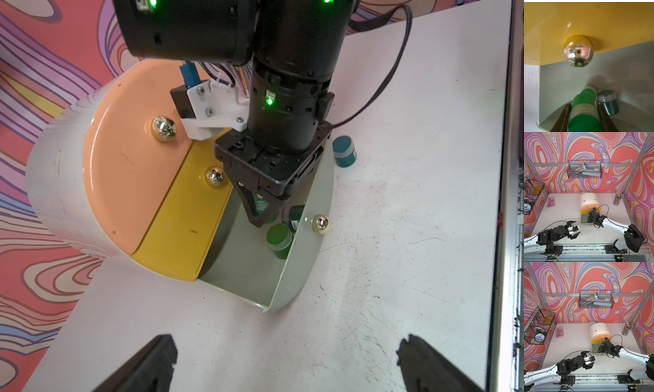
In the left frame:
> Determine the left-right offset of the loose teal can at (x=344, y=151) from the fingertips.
0.087 meters to the right
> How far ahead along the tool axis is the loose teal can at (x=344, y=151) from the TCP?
0.297 meters
